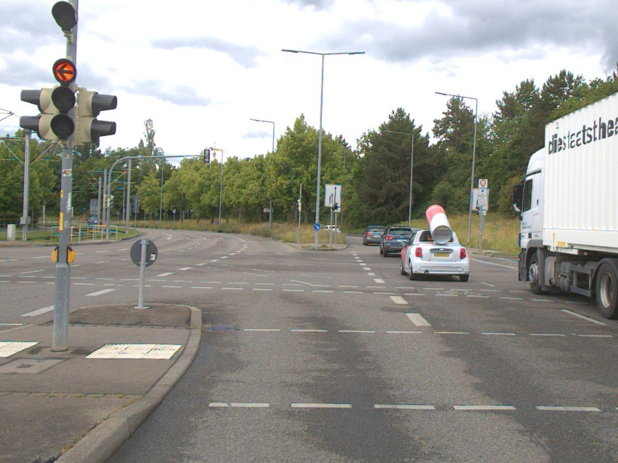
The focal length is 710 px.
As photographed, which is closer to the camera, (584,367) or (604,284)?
(584,367)

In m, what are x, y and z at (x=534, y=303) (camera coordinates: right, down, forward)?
(4.50, 1.37, 13.98)

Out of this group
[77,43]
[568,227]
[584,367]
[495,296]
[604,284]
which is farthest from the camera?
[495,296]

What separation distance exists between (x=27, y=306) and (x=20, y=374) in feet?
18.9

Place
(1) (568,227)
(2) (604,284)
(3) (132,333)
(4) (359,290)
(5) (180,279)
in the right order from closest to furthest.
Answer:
(3) (132,333) → (2) (604,284) → (1) (568,227) → (4) (359,290) → (5) (180,279)

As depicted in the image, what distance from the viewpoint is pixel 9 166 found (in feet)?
261

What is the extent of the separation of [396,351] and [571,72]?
67613 mm

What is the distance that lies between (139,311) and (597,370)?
21.8 ft

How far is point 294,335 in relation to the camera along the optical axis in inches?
383

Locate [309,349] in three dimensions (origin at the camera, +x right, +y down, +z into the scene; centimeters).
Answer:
(0, 136, 862)

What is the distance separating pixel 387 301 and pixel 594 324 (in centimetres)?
424

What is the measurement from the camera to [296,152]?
2457 inches

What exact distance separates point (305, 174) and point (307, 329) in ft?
170

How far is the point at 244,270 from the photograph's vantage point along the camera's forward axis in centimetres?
2325

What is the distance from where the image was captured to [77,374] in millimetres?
7046

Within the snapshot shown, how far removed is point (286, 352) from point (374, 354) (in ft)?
3.43

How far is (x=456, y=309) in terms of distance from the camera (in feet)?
42.1

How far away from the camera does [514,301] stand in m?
14.4

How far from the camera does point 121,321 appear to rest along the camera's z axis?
34.1 feet

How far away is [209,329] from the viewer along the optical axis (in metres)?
10.2

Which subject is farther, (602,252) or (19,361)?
(602,252)

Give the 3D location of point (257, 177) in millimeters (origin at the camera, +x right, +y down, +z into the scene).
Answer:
(-5618, -5679, 78672)
